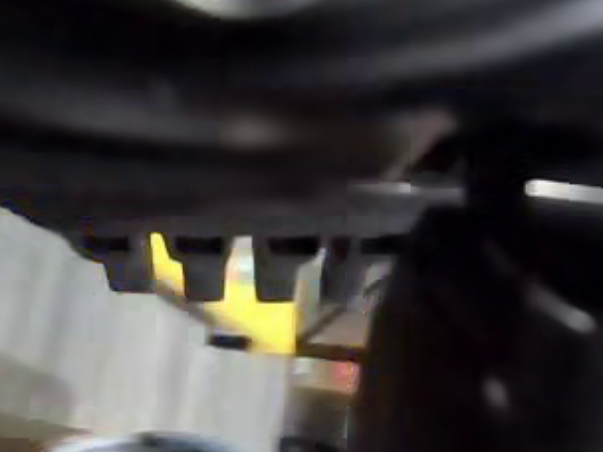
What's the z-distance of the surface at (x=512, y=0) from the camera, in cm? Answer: About 4.9 cm
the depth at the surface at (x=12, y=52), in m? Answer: About 0.048 m
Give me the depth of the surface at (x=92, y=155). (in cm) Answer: About 5.6 cm
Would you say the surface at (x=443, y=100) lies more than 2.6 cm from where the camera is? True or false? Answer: True
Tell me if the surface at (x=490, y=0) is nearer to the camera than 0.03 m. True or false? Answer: False
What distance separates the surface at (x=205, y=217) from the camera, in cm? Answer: About 7.4 cm
